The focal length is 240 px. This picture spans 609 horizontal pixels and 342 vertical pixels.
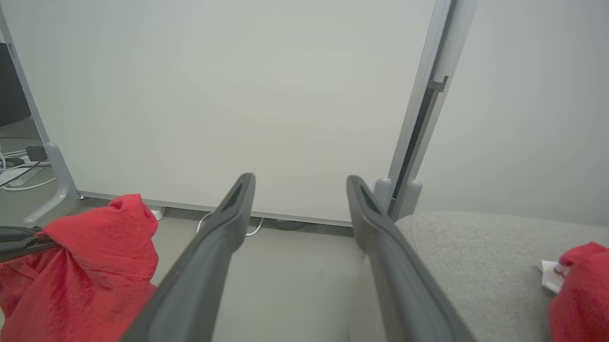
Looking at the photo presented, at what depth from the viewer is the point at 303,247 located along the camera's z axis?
698mm

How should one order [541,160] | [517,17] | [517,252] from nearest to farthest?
1. [517,252]
2. [517,17]
3. [541,160]

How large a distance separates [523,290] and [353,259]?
0.50 meters

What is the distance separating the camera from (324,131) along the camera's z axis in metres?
0.57

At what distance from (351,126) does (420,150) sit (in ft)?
0.60

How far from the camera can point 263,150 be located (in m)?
0.60

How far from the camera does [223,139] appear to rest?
59.6 cm

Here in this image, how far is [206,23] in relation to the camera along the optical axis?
47.4 centimetres

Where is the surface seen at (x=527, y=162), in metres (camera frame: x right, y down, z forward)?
(0.569, -0.016, 0.561)

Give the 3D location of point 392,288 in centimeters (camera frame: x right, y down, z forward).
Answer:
(2.4, 3.2, 6.1)

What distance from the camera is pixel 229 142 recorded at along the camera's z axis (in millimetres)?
599

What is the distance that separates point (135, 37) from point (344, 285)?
2.508 ft

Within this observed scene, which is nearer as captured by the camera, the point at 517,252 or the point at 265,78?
the point at 517,252

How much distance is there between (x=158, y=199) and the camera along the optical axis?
2.332 ft

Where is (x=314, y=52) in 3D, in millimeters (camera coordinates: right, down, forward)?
(27, -244, 485)

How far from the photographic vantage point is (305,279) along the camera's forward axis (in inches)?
23.92

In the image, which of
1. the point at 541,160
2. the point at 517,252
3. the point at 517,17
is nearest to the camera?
the point at 517,252

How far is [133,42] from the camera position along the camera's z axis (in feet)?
1.64

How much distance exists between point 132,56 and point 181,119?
170mm

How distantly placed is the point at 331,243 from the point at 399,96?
0.46 m

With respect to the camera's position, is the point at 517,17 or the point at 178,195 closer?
the point at 517,17

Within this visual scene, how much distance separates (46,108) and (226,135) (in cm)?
50.5
